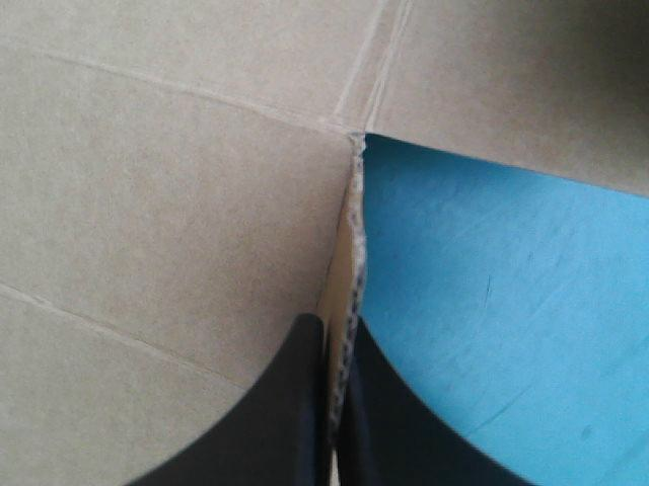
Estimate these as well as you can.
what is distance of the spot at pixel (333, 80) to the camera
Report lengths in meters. about 0.228 m
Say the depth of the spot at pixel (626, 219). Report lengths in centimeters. about 22.2 cm
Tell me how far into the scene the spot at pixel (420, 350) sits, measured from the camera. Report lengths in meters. about 0.236 m
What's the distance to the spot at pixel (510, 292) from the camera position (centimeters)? about 23.0 cm
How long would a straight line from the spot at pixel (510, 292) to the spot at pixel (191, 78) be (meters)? about 0.179 m
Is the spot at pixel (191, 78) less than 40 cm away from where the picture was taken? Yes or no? yes
